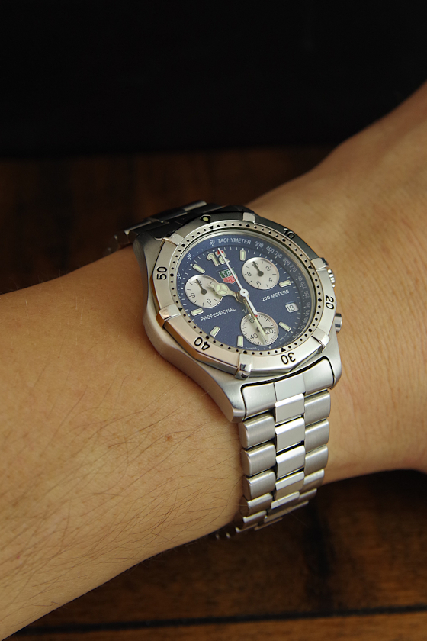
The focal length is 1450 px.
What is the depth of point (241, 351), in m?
0.286
